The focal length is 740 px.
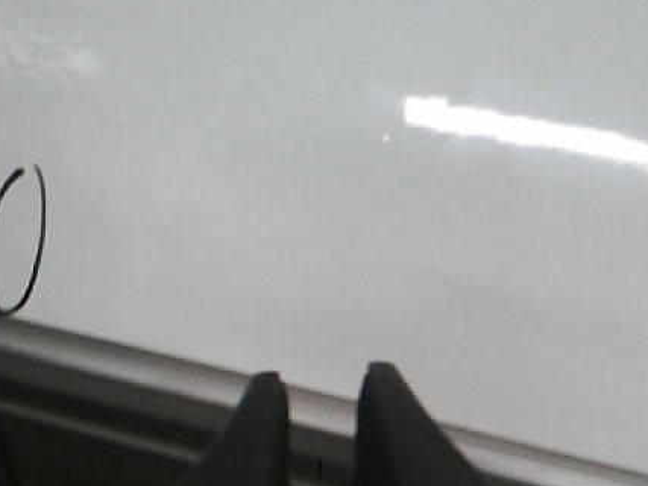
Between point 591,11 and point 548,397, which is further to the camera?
point 548,397

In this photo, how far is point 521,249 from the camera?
34.9cm

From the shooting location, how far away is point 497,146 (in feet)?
1.129

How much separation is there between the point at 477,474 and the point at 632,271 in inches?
11.20

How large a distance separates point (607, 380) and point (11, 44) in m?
0.346

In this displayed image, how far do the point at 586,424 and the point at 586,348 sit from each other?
0.037 meters

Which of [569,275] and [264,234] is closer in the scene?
[569,275]

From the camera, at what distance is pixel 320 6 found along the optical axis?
0.354 metres

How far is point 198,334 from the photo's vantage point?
0.396 meters

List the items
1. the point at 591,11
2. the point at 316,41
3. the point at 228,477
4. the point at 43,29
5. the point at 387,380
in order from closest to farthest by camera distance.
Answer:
the point at 228,477, the point at 387,380, the point at 591,11, the point at 316,41, the point at 43,29

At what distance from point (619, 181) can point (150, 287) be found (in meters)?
0.240

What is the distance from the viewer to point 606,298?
13.52 inches

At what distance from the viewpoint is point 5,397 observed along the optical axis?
1.727 feet

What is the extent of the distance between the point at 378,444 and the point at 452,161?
0.889 feet

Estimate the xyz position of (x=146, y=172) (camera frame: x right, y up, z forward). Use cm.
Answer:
(-9.3, 3.7, 39.0)

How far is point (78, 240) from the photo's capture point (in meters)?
0.405

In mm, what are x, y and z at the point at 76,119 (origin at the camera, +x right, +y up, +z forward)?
(-131, 66, 394)

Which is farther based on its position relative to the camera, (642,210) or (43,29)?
(43,29)

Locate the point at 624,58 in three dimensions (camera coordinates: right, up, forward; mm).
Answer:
(131, 80, 323)

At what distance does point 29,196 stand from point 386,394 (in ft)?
1.152

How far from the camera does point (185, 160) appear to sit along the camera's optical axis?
1.258ft

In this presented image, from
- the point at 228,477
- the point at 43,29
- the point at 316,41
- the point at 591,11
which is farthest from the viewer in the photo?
the point at 43,29

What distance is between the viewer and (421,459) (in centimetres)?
8.6
